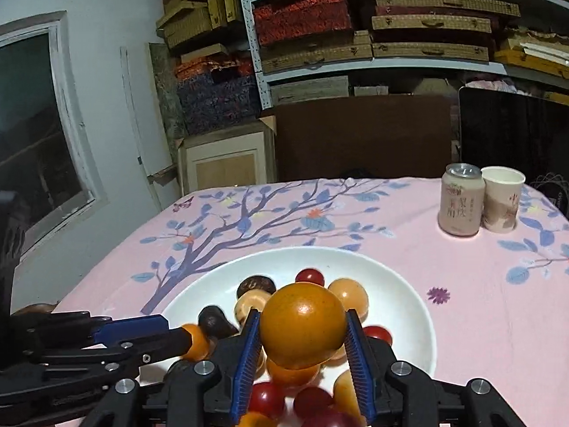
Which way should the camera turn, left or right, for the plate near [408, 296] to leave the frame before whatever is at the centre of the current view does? Left
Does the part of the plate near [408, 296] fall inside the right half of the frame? Yes
